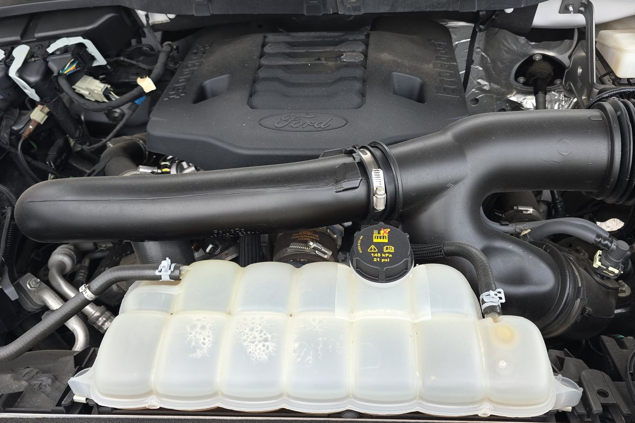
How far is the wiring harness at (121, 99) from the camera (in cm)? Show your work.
Edges: (57, 83), (173, 48)
Actual size ≈ 18.8 cm
Size in the image = sqrt((173 - 57)^2 + (83 - 48)^2) = 121 px
Focal length ≈ 570 px
Depth = focal length * actual size / size in the image = 570 * 18.8 / 121 = 88.6 cm
